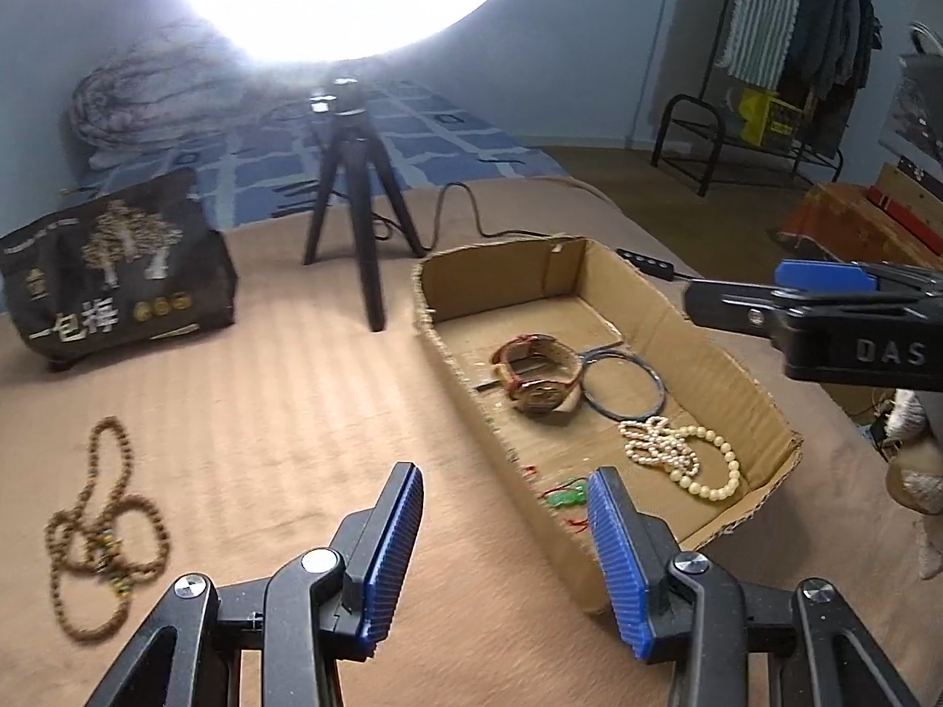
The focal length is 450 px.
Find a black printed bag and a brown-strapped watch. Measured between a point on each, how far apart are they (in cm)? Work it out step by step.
Black printed bag: pixel (130, 266), depth ≈ 26.2 cm
Brown-strapped watch: pixel (530, 394), depth ≈ 29.4 cm
Offset across the image ≈ 33.2 cm
Depth offset = 29.4 - 26.2 = 3.2 cm
Distance = √(offset across the image² + depth offset²) = √(33.2² + 3.2²) = 33.4 cm
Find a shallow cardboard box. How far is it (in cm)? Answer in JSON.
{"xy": [478, 296], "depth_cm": 36.4}
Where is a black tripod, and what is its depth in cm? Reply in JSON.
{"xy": [352, 148], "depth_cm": 30.3}
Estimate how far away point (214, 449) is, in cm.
25.4
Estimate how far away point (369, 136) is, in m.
0.31
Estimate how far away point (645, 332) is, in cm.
34.9
